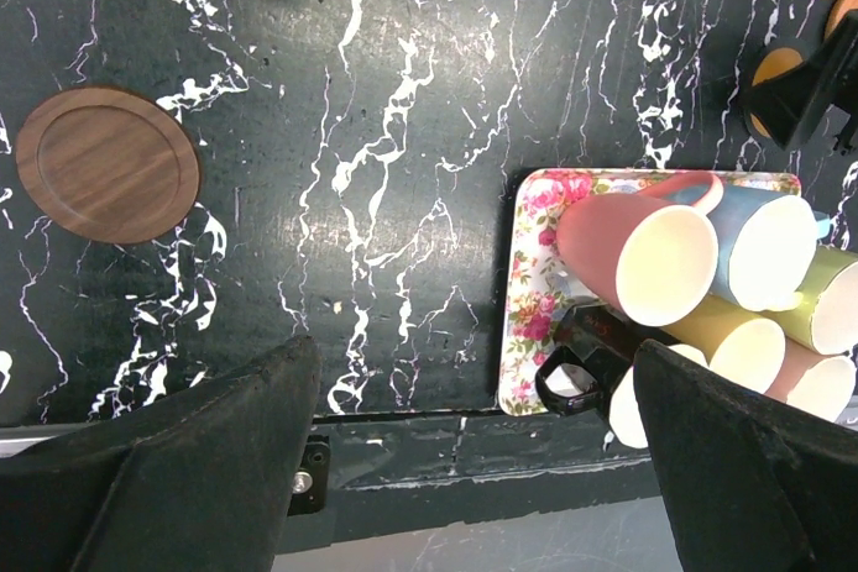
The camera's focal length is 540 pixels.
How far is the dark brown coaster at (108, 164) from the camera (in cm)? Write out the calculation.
Real span ≈ 8.9 cm
Edge pixels: (52, 220), (162, 110)
Span in the image = sqrt((162 - 52)^2 + (220 - 110)^2) = 156 px
Depth = focal length * real span / span in the image = 540 * 8.9 / 156 = 30.8 cm
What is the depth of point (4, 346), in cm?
32.0
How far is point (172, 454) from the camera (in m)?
0.077
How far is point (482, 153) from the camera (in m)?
0.390
